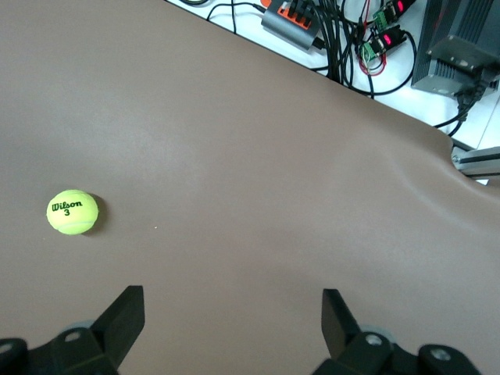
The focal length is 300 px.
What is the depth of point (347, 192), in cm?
52.1
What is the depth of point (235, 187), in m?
0.511
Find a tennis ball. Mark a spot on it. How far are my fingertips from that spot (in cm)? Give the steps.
Where the fingertips would meet: pixel (233, 305), depth ~ 16.4 cm
Tennis ball: pixel (72, 210), depth ~ 44.0 cm
Forward = object depth - fingertip depth = 44.0 - 16.4 = 27.6 cm
Right of the fingertips ~ -25.3 cm
Down from the fingertips ~ -3.3 cm
Total distance = sqrt(forward**2 + right**2 + down**2) = sqrt(27.6**2 + (-25.3)**2 + (-3.3)**2) = 37.6 cm
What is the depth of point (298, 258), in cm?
51.6
